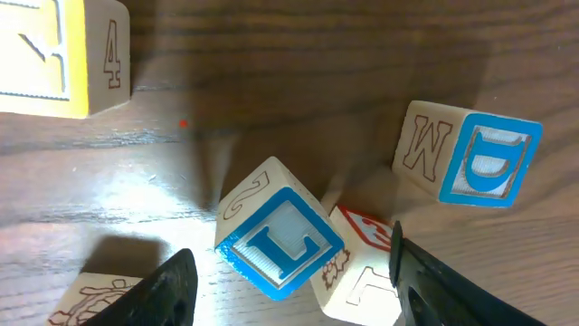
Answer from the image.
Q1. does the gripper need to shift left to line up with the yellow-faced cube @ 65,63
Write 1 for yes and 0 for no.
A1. 1

